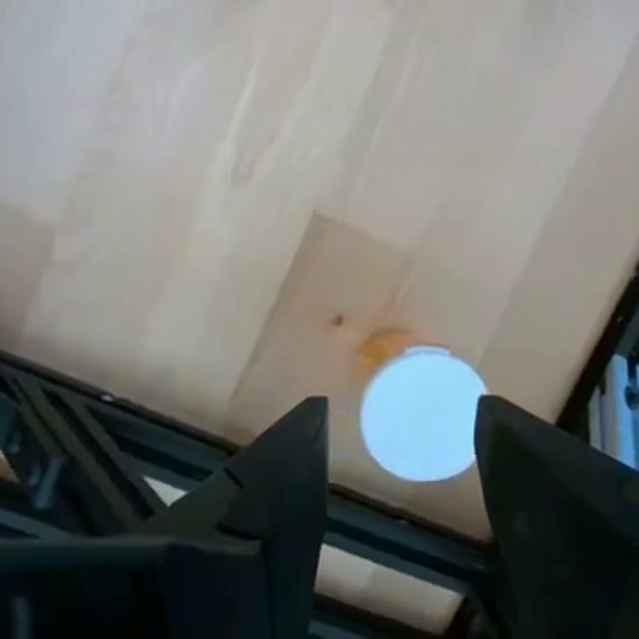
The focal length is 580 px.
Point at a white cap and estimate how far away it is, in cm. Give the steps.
Position in the image: (425, 389)
Edges: (409, 480), (432, 347)
Size in pixels = √((432 - 409)² + (480 - 347)²) = 135 px
Actual size ≈ 4.7 cm
Distance = focal length × actual size / size in pixels = 580 × 4.7 / 135 = 20.2 cm
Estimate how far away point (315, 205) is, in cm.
24.6
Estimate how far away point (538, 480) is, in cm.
7.4
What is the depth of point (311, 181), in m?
0.244
